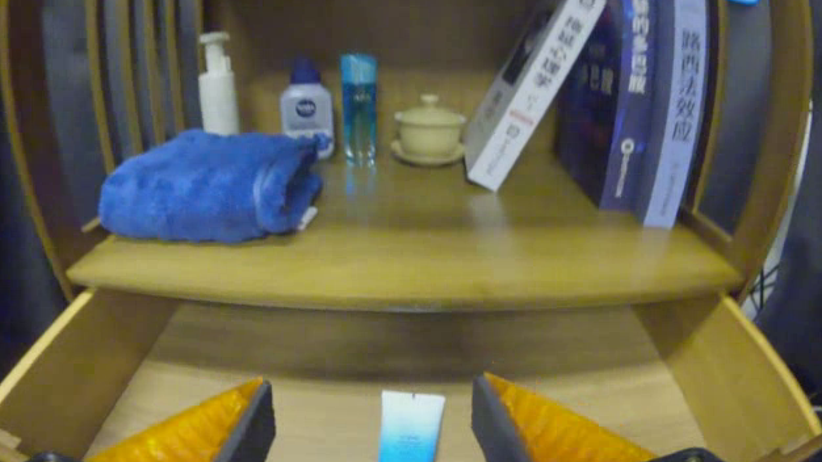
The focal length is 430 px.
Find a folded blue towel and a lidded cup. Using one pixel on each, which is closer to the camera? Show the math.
Folded blue towel: at (210, 187), depth: about 29.5 cm
Lidded cup: at (430, 127), depth: about 44.9 cm
Depths: 29.5 < 44.9
Answer: folded blue towel
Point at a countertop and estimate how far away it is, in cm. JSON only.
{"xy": [422, 251], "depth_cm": 30.8}
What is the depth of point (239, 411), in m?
0.117
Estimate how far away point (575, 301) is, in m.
0.256
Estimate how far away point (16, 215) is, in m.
0.538
